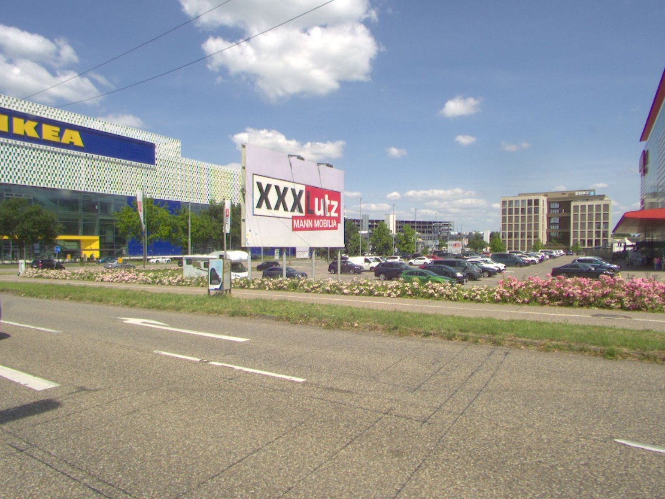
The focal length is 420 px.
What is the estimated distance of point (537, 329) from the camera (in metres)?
7.71

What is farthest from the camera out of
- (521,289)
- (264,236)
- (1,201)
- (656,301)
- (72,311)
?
(1,201)

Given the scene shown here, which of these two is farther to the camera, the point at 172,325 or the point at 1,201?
the point at 1,201

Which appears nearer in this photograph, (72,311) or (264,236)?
(72,311)

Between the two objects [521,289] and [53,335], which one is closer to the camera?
[53,335]

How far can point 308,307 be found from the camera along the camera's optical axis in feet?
34.3

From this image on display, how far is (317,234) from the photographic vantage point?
22.2m

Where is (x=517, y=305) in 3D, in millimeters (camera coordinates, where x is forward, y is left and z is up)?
(11821, -5160, -1497)

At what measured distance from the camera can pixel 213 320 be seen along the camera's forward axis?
999 centimetres

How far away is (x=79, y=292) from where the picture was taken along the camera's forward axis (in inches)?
599

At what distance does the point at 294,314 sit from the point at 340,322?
126 centimetres

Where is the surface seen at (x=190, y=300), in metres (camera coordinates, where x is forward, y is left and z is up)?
(12.12, 4.12, -1.42)

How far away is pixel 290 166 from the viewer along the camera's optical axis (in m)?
20.3

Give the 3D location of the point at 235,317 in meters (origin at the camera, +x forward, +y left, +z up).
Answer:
(10.33, 2.41, -1.62)

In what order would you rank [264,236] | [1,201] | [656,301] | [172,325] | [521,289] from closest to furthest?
1. [172,325]
2. [656,301]
3. [521,289]
4. [264,236]
5. [1,201]

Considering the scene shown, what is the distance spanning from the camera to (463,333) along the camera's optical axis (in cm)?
777

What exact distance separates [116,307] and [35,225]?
73.9 meters

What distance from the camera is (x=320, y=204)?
2240 cm

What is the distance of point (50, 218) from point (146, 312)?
249 ft

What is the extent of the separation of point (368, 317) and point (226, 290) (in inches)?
199

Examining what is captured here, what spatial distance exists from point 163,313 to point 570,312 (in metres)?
10.3

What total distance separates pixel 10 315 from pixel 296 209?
14285mm

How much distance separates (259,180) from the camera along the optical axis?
723 inches
